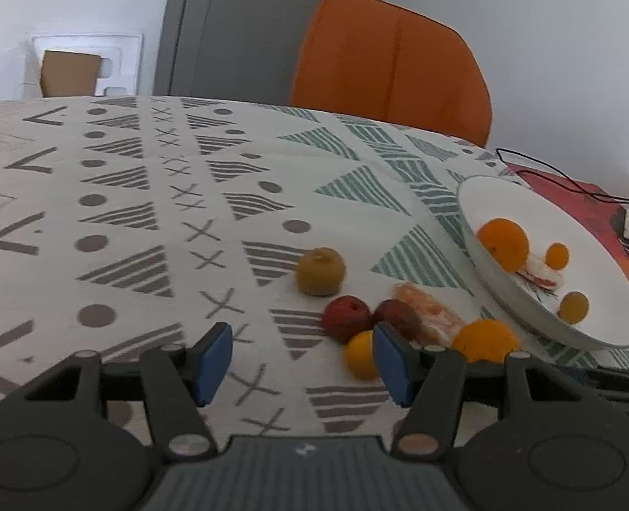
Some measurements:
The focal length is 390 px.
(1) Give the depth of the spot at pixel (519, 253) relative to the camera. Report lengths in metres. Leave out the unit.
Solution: 0.259
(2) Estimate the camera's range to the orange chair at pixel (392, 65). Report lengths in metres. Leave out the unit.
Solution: 0.706
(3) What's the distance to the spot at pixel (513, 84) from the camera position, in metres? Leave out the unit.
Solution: 0.949
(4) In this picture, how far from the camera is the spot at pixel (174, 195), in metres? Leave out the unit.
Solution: 0.240
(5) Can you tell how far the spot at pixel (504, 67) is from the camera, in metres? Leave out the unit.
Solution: 0.968
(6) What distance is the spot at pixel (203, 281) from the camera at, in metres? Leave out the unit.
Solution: 0.197
